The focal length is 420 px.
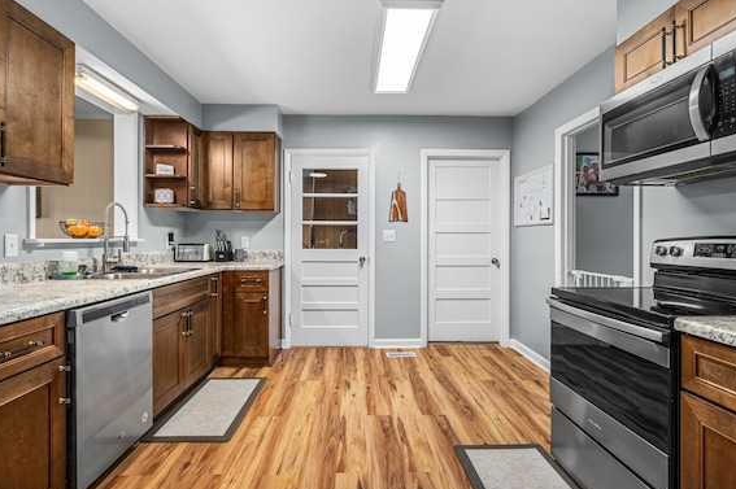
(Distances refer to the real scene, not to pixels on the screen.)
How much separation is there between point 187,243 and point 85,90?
1793mm

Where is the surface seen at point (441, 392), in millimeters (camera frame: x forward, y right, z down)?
(3188, 550, 1101)

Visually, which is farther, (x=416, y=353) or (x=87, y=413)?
(x=416, y=353)

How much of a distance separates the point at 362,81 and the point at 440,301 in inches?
95.4

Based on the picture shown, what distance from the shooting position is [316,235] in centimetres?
448

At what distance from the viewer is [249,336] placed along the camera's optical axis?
376 centimetres

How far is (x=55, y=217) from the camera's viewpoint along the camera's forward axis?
321cm

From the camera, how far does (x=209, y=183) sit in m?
4.14

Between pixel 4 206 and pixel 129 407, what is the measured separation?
3.95ft

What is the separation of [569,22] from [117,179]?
348 cm

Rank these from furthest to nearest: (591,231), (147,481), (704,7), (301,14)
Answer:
1. (591,231)
2. (301,14)
3. (147,481)
4. (704,7)

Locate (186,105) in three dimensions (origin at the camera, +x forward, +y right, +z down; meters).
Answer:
(3.76, -1.63, -1.25)

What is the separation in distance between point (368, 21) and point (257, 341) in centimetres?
271

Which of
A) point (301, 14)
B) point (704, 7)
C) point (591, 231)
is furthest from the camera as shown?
point (591, 231)

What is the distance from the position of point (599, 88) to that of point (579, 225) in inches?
49.4

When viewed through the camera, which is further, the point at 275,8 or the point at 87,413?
the point at 275,8

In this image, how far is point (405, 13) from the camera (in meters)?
2.33

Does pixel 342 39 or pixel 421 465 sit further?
pixel 342 39

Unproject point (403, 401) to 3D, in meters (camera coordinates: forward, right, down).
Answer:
(3.01, 0.25, 1.10)

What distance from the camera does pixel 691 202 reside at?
76.1 inches

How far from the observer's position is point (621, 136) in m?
1.97

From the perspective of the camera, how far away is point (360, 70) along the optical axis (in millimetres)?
3227

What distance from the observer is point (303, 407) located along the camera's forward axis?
2.90 meters
